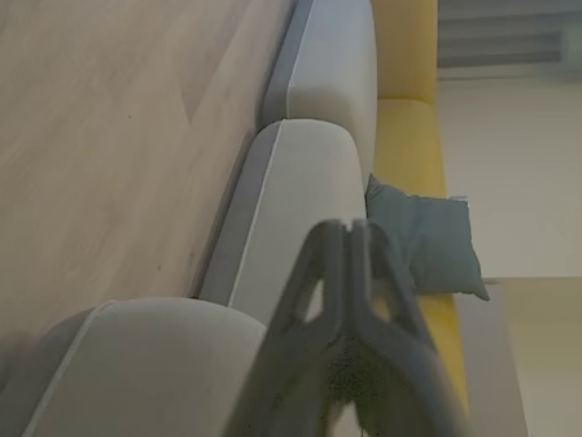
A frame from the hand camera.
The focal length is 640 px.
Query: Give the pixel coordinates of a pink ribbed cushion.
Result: I can't tell, because I don't see any pink ribbed cushion.
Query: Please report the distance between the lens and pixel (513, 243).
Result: The camera is 2.67 meters from pixel (513, 243).
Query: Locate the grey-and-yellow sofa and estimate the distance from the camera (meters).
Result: (333, 57), 2.17 meters
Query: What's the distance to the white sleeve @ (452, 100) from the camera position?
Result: I can't tell, because I don't see any white sleeve.
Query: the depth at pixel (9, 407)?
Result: It's about 0.70 meters away.
